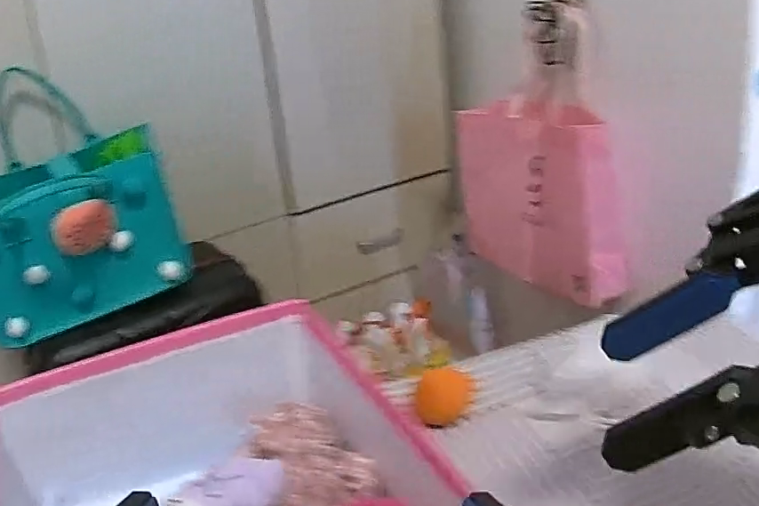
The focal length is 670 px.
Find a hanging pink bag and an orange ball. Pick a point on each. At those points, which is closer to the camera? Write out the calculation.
Hanging pink bag: pixel (545, 201), depth ~ 90.9 cm
Orange ball: pixel (443, 397), depth ~ 44.9 cm
Depths: 44.9 < 90.9
Closer to the camera: orange ball
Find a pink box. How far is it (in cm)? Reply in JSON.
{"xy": [207, 343], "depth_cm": 39.9}
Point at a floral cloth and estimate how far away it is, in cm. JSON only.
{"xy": [305, 450], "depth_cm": 38.9}
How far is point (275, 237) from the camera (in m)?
1.178
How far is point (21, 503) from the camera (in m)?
0.361
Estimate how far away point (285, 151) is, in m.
1.103
